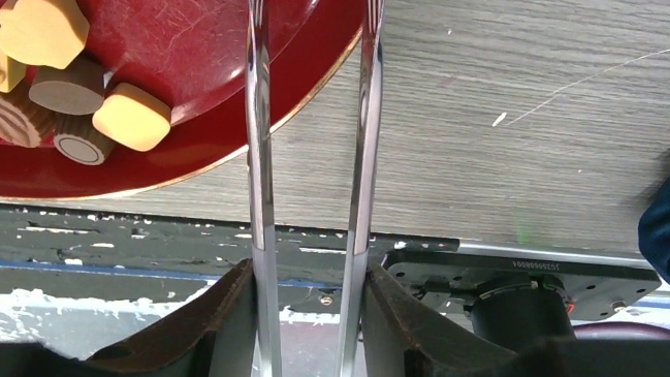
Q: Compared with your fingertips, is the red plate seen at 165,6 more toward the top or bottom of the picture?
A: top
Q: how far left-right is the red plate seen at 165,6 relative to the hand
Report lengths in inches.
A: left: 1.9
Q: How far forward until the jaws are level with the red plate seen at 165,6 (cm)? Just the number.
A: 7.3
